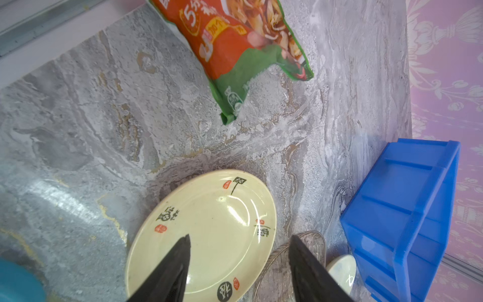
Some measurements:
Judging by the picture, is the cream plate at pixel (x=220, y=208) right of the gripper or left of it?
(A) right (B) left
(B) left

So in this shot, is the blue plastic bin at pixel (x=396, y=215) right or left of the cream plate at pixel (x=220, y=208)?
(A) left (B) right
(B) right

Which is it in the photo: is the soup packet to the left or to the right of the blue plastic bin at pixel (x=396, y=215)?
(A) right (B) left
(B) left

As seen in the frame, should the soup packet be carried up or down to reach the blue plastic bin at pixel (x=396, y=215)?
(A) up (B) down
(B) down

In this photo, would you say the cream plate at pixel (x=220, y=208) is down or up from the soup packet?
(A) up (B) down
(B) down

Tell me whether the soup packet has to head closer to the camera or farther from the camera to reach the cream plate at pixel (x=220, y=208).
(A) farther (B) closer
(A) farther

